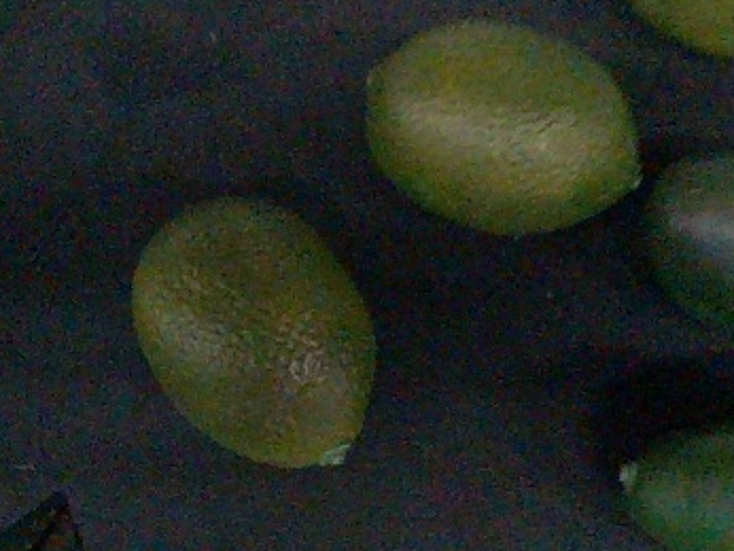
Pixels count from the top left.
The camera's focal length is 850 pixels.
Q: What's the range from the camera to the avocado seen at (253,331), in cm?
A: About 22.6cm.
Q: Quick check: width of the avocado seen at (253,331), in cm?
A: About 6.1cm.
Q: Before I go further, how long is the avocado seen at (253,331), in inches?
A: About 3.4in.
